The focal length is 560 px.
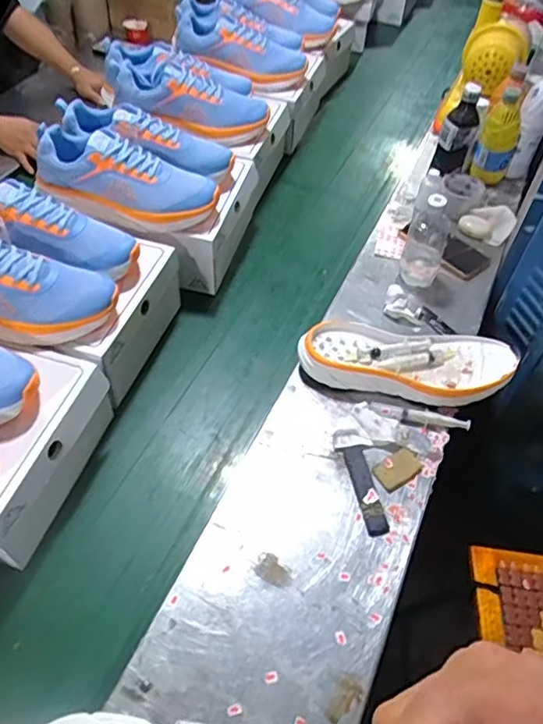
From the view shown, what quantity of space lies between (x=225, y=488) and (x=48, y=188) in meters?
0.557

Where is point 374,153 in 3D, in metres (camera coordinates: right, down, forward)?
(0.271, -0.552, 1.485)

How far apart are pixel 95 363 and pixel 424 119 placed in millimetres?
1379

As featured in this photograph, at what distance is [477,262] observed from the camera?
1.037 meters

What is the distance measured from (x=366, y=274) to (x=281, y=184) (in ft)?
1.294

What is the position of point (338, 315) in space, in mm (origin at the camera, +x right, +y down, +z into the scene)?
(116, -80, 962)

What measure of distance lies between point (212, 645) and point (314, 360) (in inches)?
15.61

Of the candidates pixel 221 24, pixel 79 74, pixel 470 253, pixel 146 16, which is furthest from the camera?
pixel 146 16

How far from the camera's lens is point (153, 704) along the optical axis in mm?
572

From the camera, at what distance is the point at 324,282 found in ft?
3.378

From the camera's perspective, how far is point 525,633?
799mm

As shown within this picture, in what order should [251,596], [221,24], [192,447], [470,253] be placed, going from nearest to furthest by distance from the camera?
1. [251,596]
2. [192,447]
3. [470,253]
4. [221,24]

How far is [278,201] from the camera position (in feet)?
3.983

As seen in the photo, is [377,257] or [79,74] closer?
[377,257]

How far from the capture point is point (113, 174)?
856 mm

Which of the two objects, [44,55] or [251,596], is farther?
[44,55]

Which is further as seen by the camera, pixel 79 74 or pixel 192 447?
pixel 79 74

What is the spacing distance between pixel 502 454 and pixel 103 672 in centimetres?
88.5

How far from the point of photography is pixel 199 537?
68.3cm

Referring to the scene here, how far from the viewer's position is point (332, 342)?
851 millimetres

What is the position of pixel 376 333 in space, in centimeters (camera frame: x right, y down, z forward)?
(16.1, -4.4, 86.0)

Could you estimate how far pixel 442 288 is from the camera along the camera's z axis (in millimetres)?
1003

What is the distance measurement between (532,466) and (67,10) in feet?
5.882
